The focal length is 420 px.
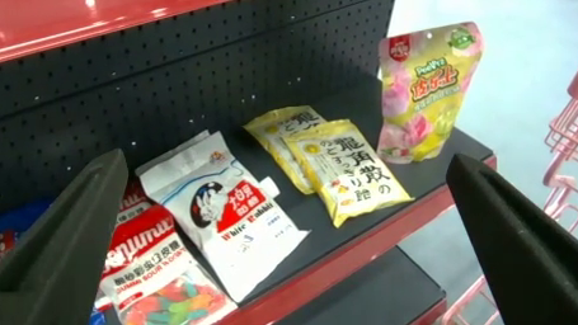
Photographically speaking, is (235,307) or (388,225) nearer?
(235,307)

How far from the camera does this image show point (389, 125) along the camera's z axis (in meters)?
0.660

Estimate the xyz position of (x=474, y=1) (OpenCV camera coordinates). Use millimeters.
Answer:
(1080, -936, 2542)

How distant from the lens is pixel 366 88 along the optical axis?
2.782ft

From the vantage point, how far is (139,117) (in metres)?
0.603

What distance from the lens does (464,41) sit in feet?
2.097

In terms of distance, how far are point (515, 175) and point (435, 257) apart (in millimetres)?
619

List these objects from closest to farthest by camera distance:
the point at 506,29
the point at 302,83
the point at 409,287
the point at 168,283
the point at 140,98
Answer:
the point at 168,283, the point at 140,98, the point at 302,83, the point at 409,287, the point at 506,29

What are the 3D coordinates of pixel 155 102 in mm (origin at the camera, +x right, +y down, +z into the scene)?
(-199, -89, 607)

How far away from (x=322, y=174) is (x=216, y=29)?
0.867ft

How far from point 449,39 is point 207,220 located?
438 millimetres

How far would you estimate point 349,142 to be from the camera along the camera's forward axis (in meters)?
0.692

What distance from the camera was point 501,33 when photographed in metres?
2.288

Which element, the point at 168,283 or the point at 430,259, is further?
the point at 430,259

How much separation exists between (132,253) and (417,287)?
0.698m

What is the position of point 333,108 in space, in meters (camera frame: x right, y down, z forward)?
(0.082, -0.099, 0.792)

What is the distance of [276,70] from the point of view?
714 mm

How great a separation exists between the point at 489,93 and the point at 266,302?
173.1 centimetres

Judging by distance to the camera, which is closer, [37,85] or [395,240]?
[37,85]

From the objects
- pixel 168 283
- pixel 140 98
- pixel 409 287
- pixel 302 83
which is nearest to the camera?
pixel 168 283

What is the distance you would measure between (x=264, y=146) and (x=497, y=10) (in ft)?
7.548

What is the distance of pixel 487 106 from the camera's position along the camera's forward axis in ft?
6.041

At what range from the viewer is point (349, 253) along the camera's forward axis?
1.903ft
